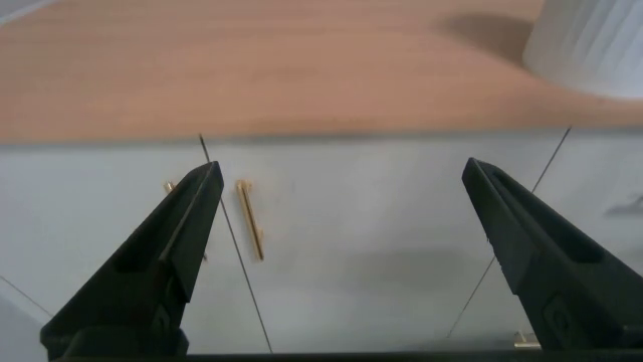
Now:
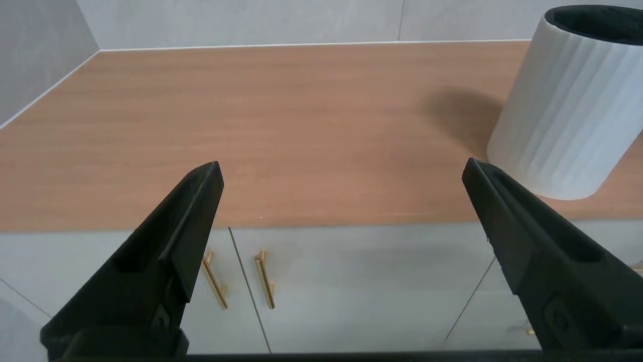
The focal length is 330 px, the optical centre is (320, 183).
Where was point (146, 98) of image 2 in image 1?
[120, 30]
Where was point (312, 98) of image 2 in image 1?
[310, 23]
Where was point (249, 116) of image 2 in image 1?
[236, 40]
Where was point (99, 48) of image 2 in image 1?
out of view
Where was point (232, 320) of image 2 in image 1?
[221, 288]
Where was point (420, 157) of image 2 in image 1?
[441, 66]
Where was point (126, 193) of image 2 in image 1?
[79, 108]
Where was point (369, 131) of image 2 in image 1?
[377, 47]
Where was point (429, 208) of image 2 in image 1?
[458, 110]
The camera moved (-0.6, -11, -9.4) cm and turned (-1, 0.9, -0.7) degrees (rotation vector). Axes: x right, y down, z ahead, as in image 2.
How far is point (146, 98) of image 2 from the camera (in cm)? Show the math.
Same point in image 1: (120, 30)
Lens distortion: small
Corrected for the turn = (120, 30) rotated by (1, -0.9, 0.7) degrees = (113, 19)
Parallax in y = 19 - 98 = -79 px
Pixels from centre = 19 - 183 = -164 px
Depth = (focal length * move down - pixels from centre * move ahead) / parallax = (330 * (-11) - (-164) * (-9.4)) / (-79) = (-3630 - 1541.6) / (-79) = -5171.6 / (-79) = 65.5 cm
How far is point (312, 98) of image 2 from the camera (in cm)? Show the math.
Same point in image 1: (310, 23)
Lens distortion: small
Corrected for the turn = (310, 23) rotated by (1, -0.9, 0.7) degrees = (307, 16)
Parallax in y = 16 - 98 = -82 px
Pixels from centre = 16 - 183 = -167 px
Depth = (focal length * move down - pixels from centre * move ahead) / parallax = (330 * (-11) - (-167) * (-9.4)) / (-82) = (-3630 - 1569.8) / (-82) = -5199.8 / (-82) = 63.4 cm
